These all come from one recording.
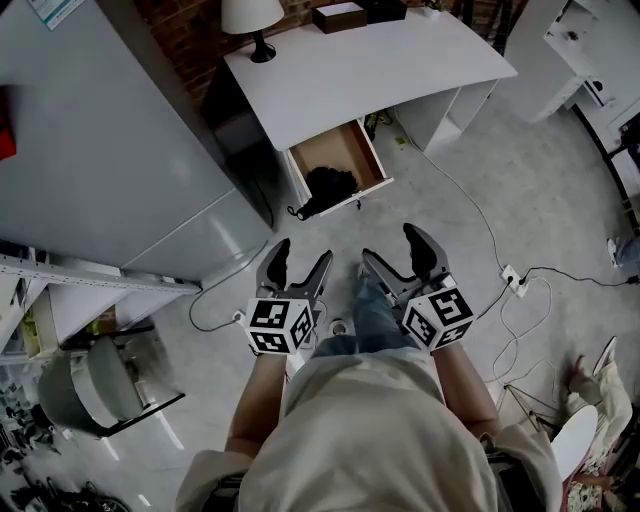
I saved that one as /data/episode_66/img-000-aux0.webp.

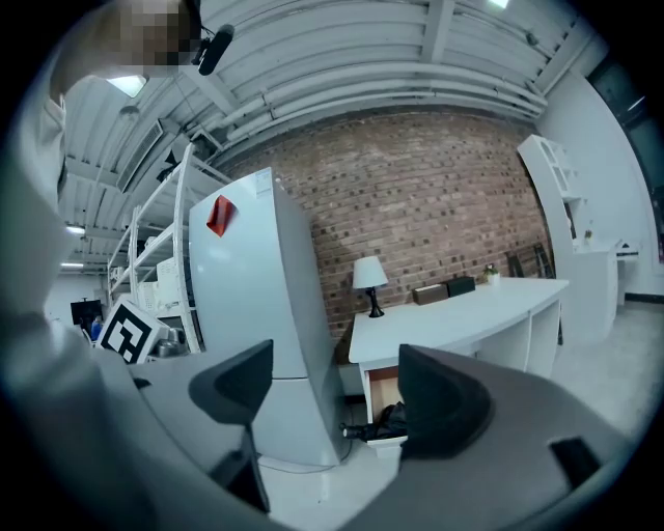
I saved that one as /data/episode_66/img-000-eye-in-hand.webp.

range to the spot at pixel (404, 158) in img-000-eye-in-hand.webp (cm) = 104.8
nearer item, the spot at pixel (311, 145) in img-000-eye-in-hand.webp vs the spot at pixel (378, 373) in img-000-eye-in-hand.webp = spot at pixel (378, 373) in img-000-eye-in-hand.webp
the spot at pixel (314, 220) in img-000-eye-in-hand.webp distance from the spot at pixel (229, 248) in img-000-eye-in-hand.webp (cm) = 70.0
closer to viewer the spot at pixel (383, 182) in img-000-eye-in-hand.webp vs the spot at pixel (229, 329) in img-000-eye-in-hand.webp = spot at pixel (229, 329) in img-000-eye-in-hand.webp
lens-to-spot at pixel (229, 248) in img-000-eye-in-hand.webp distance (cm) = 55.3
